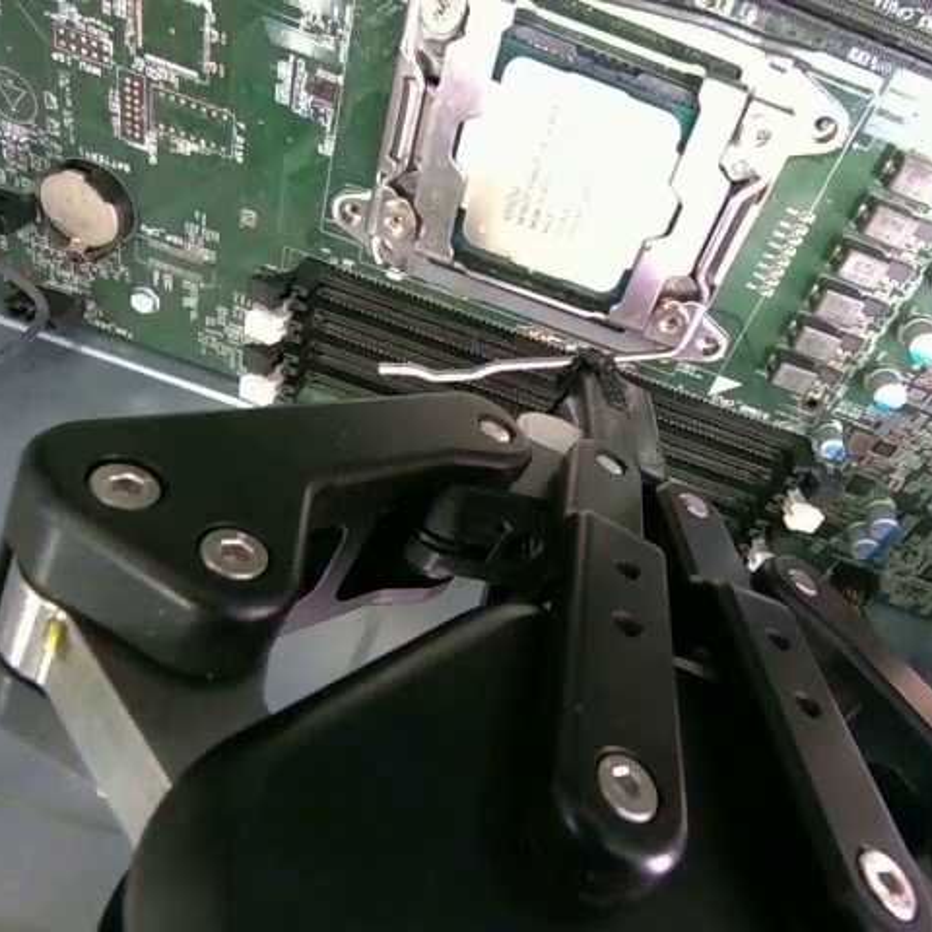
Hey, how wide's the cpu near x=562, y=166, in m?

Best guess: 0.047 m.

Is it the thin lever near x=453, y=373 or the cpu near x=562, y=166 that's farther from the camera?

I think the thin lever.

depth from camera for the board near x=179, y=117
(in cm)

About 18.1 cm from the camera.

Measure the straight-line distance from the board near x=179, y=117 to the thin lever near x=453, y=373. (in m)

Roughly 0.089 m in a straight line.

